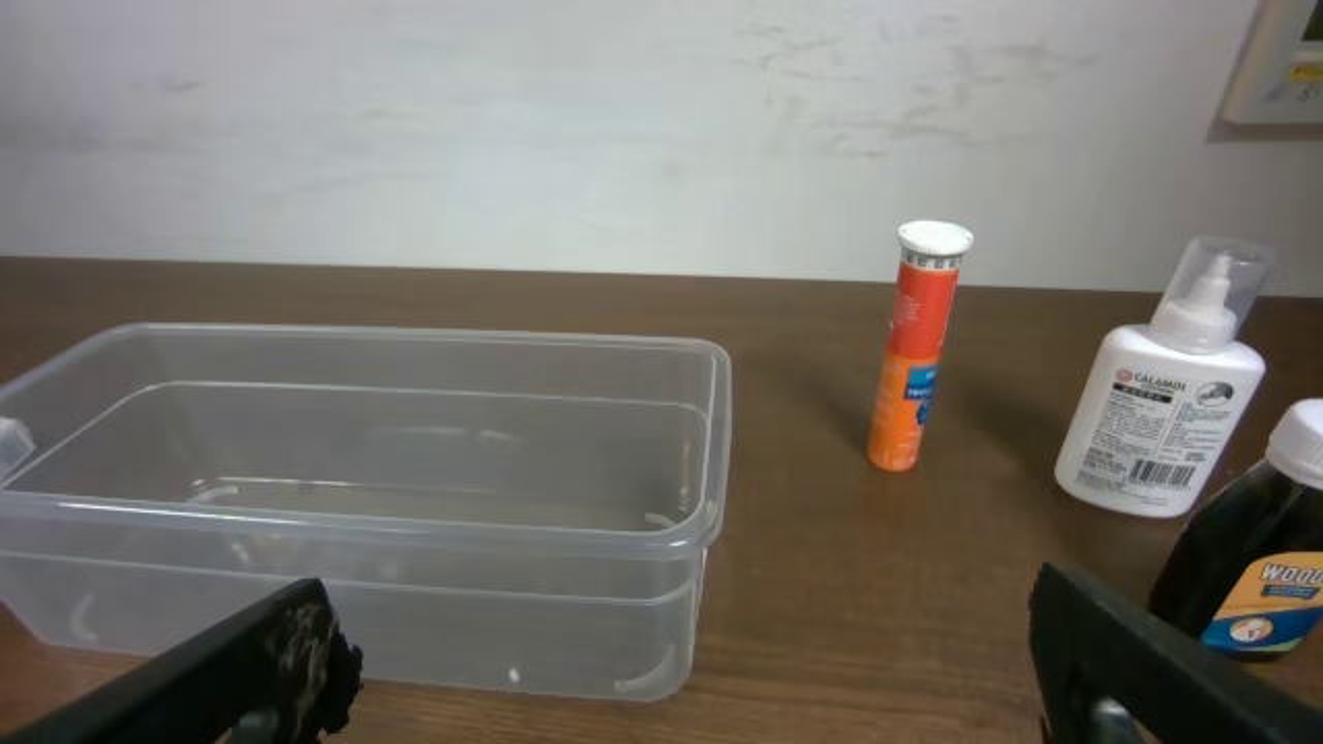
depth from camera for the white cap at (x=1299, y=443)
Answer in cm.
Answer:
22.8
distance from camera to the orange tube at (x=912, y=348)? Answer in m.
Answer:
0.341
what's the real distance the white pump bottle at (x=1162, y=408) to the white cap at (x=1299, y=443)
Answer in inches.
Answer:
3.2
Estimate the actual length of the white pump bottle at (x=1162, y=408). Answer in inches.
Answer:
5.4
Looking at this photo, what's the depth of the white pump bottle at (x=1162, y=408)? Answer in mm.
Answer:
308
